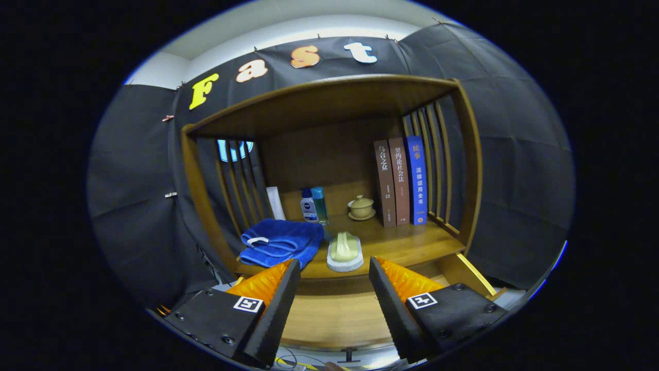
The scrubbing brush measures 0.070 m across.
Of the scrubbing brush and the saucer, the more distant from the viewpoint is the saucer.
